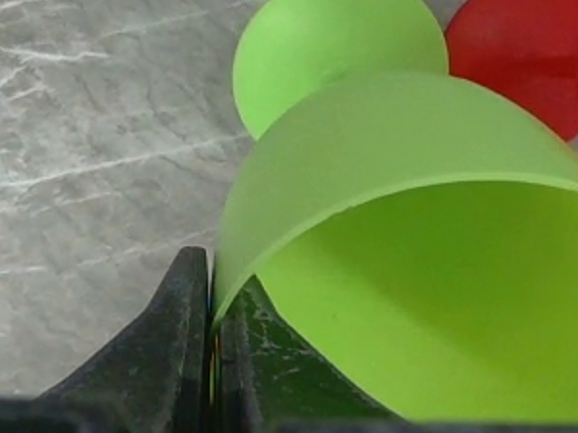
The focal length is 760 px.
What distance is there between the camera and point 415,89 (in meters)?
0.14

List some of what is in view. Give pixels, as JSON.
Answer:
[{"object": "green wine glass", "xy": [457, 268]}]

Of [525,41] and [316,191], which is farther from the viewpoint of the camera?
[525,41]

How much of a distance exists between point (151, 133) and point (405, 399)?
173 millimetres

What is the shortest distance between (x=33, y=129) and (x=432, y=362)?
0.19 metres

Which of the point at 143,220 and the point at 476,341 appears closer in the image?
the point at 476,341

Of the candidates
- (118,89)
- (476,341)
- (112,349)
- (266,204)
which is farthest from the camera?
(118,89)

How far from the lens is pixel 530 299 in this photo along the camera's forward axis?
0.540 ft

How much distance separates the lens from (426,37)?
25.3 cm

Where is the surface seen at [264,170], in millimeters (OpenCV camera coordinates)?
(-5, -9, 139)

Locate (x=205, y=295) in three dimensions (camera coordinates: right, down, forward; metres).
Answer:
(-0.013, 0.012, 0.120)

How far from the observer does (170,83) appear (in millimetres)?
297

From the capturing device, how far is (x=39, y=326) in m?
0.30

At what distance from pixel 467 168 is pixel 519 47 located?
226 millimetres

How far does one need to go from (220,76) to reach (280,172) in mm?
177

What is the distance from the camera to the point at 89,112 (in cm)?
29.4

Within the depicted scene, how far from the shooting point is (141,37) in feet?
0.96

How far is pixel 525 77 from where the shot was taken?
31.6 cm
